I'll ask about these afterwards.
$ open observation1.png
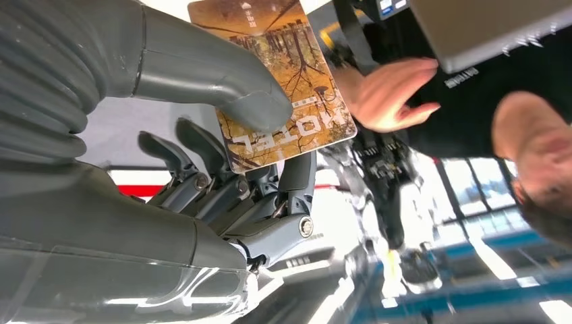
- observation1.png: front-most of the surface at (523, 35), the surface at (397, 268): The surface at (523, 35).
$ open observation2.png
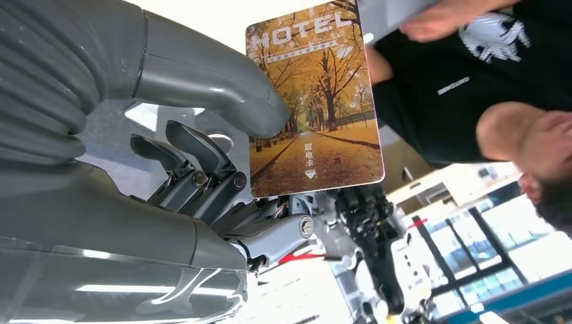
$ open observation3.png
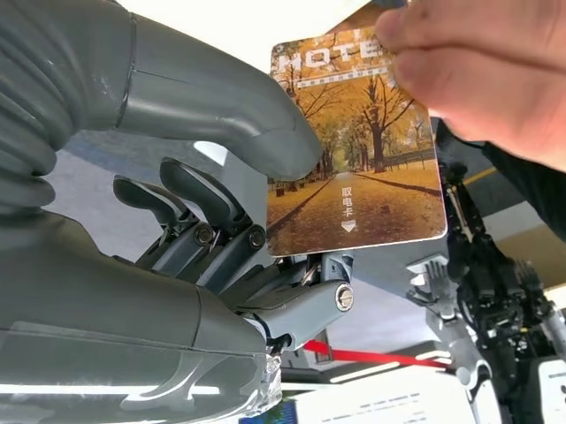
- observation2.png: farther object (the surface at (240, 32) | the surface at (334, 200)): The surface at (334, 200).
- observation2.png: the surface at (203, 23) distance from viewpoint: 16.3 inches.
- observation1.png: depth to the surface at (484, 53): 6.5 inches.
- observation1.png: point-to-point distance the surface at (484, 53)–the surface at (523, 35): 0.7 inches.
